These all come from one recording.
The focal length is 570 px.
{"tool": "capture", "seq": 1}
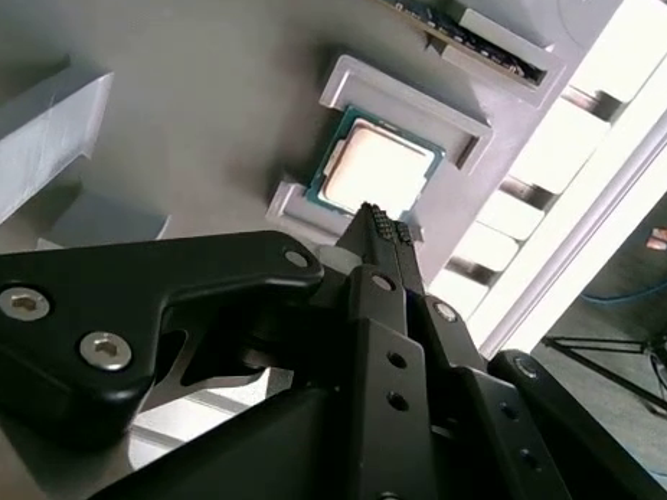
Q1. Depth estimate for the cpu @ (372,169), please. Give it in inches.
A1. 8 inches

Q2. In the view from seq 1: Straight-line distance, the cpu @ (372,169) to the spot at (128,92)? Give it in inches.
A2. 3 inches

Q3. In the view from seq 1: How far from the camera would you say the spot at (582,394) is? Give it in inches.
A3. 56 inches

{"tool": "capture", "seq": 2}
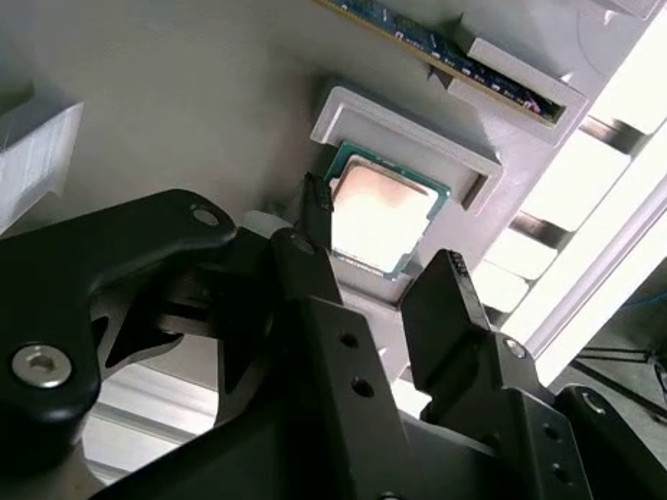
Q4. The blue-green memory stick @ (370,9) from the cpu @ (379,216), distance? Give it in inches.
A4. 2 inches

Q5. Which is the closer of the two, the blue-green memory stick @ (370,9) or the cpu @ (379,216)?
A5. the blue-green memory stick

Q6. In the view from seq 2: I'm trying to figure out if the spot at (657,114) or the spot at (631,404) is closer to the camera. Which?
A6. the spot at (657,114)

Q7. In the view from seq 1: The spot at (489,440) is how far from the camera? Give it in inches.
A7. 3 inches

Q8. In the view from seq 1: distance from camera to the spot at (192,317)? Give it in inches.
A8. 4 inches

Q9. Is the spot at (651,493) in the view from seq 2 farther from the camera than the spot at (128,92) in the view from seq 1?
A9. no

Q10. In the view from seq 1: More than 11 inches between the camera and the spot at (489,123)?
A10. no

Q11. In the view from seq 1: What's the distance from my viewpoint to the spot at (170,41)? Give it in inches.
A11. 8 inches

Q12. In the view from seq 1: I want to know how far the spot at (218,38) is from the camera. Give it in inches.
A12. 8 inches

